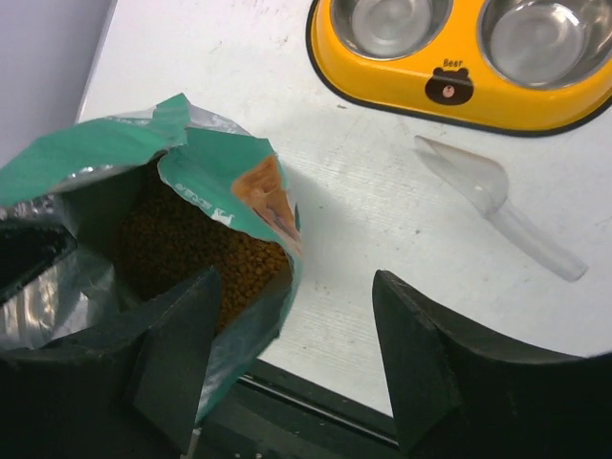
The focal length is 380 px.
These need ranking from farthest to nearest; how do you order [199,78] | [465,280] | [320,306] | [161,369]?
[199,78] > [320,306] > [465,280] > [161,369]

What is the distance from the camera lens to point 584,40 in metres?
0.402

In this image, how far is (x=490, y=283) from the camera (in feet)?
1.422

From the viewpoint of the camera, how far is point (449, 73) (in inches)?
16.25

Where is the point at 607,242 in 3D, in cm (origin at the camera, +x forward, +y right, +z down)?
(40.8, 33.3, 1.6)

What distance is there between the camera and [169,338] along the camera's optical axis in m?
0.092

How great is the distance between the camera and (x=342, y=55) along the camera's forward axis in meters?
0.447

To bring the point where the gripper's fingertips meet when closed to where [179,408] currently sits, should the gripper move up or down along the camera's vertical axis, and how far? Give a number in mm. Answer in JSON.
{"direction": "down", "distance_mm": 30}

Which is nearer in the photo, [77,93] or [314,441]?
[314,441]

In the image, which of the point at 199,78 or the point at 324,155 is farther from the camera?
the point at 199,78

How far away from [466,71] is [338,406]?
422 millimetres

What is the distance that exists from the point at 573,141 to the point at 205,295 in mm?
464

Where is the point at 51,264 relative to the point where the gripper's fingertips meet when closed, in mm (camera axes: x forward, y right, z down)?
(3, -101, -4)

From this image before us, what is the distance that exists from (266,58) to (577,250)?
0.449 meters

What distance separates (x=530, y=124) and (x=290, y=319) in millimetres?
366

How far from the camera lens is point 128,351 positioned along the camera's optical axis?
0.071 m

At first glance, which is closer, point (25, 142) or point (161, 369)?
point (161, 369)

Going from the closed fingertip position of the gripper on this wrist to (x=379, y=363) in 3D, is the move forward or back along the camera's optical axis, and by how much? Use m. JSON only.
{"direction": "forward", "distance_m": 0.309}

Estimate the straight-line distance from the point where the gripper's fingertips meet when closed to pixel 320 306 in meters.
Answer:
0.339

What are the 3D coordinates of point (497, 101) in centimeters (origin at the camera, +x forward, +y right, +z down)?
(41.0, 21.3, -13.9)

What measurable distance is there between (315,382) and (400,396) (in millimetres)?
394

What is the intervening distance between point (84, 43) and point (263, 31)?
1.031ft

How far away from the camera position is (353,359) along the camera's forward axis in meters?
0.465

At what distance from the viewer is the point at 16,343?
0.156 meters

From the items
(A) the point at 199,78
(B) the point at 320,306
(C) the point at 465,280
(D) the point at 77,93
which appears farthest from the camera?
(D) the point at 77,93

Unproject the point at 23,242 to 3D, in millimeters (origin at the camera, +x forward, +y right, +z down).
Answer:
(143, -108, 5)

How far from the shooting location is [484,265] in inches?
17.16
